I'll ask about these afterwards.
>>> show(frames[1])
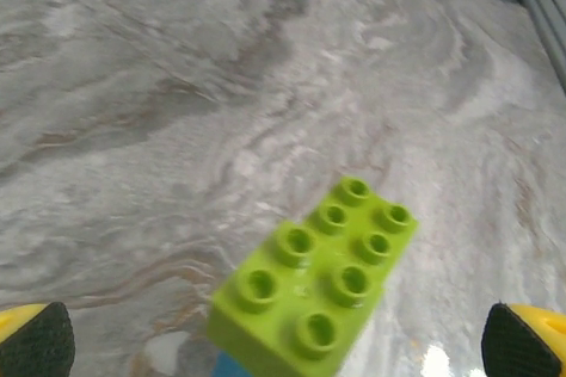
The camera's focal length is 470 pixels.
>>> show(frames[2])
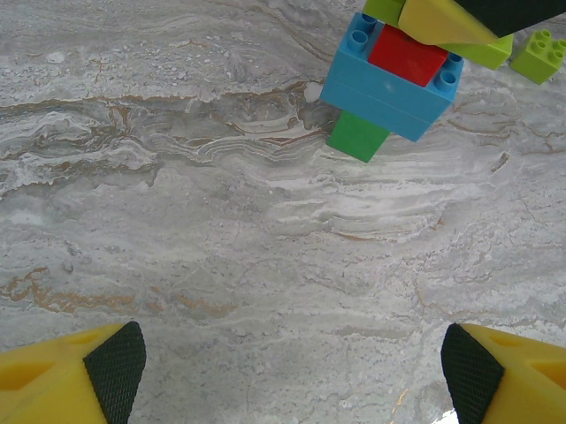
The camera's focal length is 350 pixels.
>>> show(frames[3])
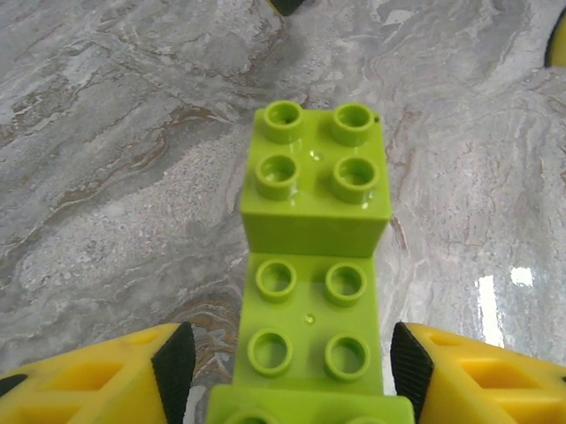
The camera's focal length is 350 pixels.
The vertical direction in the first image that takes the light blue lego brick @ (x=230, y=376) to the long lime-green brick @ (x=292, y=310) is up.
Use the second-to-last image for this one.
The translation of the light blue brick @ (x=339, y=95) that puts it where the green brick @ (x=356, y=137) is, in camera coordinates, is 0.6 in to the right, 0.7 in down and 1.2 in forward.
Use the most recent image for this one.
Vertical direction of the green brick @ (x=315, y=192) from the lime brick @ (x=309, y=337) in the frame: up
